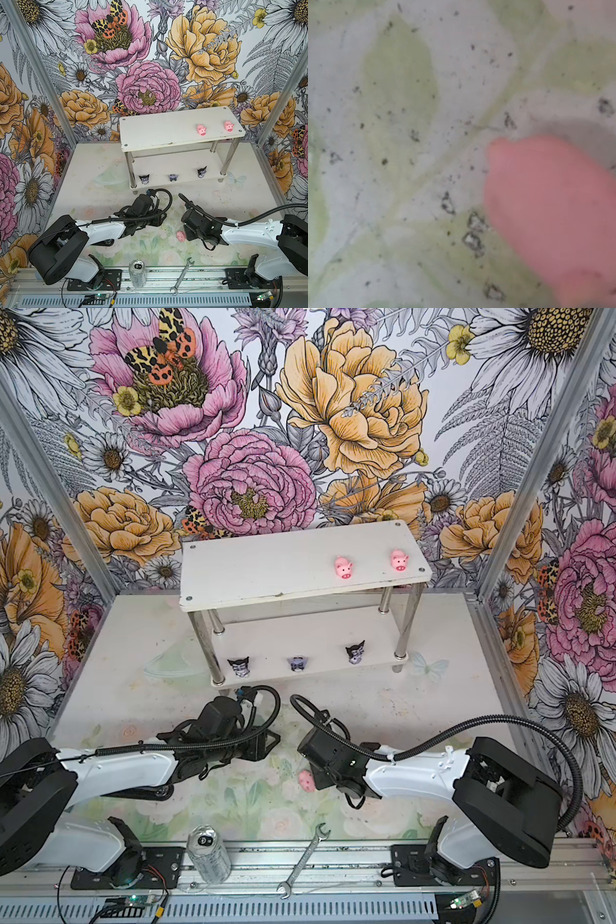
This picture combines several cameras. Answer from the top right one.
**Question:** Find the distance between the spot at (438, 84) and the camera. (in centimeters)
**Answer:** Estimated at 10.6 cm.

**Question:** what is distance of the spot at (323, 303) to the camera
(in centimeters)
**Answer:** 10.4 cm, roughly.

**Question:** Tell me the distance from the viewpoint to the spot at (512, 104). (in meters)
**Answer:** 0.102 m, roughly.

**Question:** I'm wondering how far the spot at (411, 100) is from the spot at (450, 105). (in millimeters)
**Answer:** The distance is about 13 mm.

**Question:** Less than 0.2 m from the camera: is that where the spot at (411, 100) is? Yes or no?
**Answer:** yes

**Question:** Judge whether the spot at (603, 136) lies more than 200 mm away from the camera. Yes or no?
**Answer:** no

